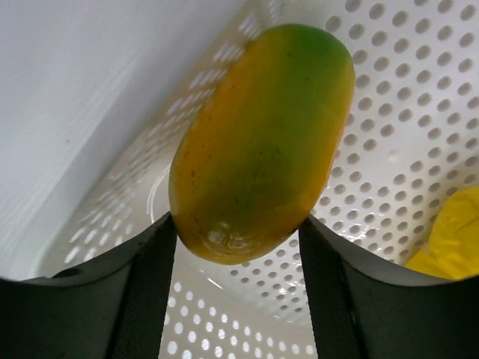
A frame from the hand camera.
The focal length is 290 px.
(1) Is the white basket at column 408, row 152 right of the gripper or left of it?
(a) right
(b) left
Solution: (a) right
(2) What is the current distance between the fingertips and the yellow fruit at column 251, row 164?
(a) 4.4 centimetres
(b) 6.6 centimetres
Solution: (a) 4.4 centimetres
(3) Advance the TCP 2 centimetres along its approach direction: would it remain short of the white basket?
(a) No
(b) Yes
Solution: (b) Yes
